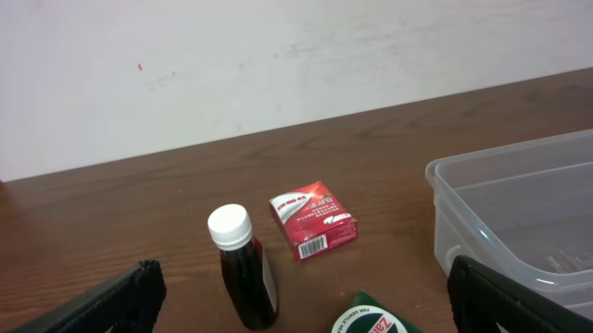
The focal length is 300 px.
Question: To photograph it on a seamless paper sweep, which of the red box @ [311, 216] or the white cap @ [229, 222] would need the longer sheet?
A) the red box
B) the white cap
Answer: A)

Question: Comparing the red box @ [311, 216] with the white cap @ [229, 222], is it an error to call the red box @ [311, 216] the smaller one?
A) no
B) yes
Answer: B)

